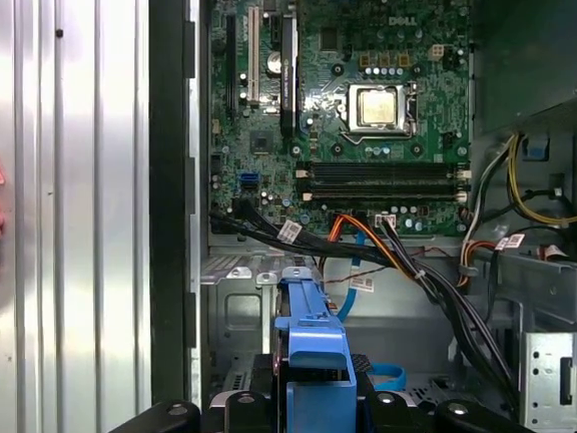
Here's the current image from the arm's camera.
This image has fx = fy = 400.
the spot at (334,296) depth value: 39.8 cm
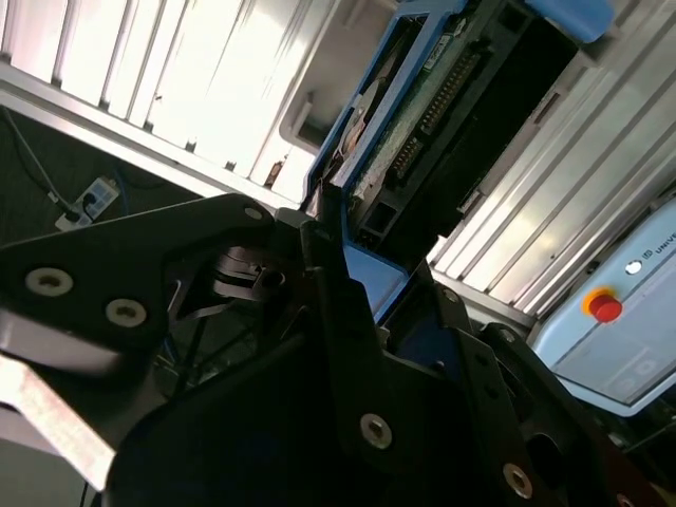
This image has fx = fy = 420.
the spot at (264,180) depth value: 41.0 cm
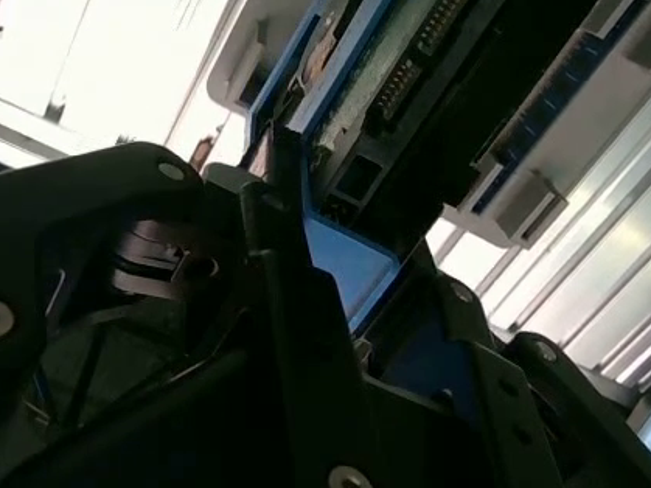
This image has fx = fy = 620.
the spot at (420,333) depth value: 12.5 cm
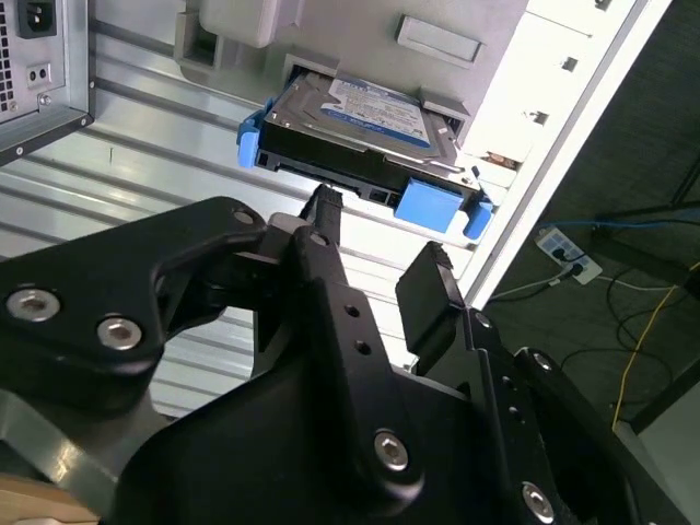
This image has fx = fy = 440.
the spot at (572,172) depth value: 118.9 cm
